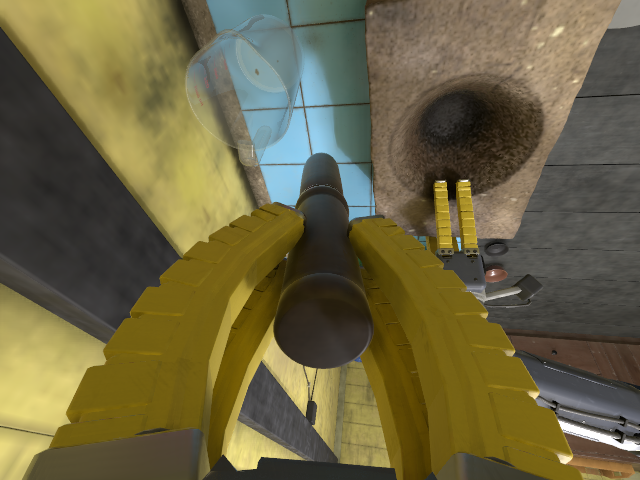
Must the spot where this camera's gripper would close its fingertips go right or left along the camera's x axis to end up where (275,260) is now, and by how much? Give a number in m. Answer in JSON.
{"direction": "left", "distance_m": 0.019}

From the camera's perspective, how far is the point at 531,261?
5.725 feet

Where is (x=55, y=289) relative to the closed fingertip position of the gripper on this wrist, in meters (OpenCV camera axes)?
(-0.190, 0.029, 0.064)

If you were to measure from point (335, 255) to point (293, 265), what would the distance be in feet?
0.054

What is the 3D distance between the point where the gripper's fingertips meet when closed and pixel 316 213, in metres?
0.021

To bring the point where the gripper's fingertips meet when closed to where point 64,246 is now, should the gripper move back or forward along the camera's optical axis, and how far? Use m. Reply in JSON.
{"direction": "forward", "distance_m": 0.069}

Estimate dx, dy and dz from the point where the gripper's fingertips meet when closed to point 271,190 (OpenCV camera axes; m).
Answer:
(-0.103, -0.110, 0.474)

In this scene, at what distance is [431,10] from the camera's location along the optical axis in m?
0.267

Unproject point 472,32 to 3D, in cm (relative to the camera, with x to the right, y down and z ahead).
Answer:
(14.2, -19.4, 27.6)

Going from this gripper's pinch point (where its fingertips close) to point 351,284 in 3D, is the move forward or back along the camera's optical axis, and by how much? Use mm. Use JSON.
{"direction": "back", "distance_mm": 48}

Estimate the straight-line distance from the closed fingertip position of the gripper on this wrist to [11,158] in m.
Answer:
0.204

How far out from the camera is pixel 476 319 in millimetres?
87

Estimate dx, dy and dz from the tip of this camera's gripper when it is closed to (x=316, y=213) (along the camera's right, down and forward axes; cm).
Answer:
(-0.3, -2.0, 0.6)

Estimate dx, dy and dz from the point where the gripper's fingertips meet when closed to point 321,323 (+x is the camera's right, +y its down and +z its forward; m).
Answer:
(-0.001, 0.020, -0.052)

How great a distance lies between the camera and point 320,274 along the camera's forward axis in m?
0.099

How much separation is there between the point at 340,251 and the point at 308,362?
0.043m

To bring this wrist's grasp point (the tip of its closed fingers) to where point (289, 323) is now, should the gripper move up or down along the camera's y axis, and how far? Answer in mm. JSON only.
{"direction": "down", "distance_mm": 20}

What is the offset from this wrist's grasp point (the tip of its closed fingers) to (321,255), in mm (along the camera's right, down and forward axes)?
(-1, -1, -35)

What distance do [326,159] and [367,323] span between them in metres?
0.217

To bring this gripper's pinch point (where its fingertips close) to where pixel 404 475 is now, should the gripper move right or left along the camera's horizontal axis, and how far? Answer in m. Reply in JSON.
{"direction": "right", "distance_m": 0.021}
